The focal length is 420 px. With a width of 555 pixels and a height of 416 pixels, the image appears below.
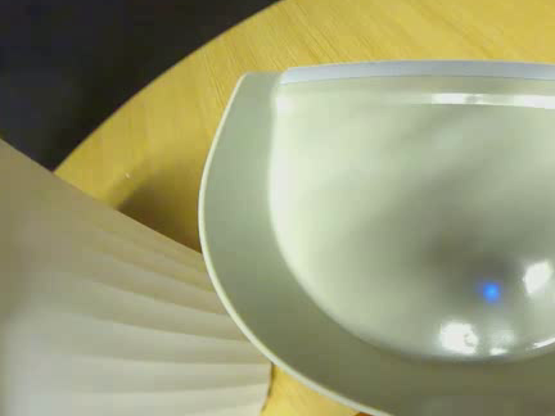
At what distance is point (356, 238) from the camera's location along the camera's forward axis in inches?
6.11

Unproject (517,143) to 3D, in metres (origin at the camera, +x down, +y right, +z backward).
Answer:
(-0.029, 0.087, -0.133)

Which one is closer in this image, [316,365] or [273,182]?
[316,365]

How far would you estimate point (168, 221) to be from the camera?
1.173ft

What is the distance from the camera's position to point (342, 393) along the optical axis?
116 millimetres

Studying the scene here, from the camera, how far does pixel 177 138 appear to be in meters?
0.400

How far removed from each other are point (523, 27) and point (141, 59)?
0.401 meters

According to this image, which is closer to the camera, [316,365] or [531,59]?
[316,365]

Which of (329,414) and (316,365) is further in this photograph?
(329,414)

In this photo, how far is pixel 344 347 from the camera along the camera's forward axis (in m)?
0.138

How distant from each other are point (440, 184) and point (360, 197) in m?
0.032

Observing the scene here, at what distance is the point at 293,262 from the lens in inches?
6.46

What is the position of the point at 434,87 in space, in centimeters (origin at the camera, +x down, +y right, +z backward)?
(-5.4, 5.8, -14.6)

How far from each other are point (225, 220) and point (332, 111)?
6.6 cm

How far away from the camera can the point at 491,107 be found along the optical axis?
138 mm

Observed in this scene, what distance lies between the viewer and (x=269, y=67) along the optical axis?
1.257ft

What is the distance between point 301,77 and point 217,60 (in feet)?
0.967
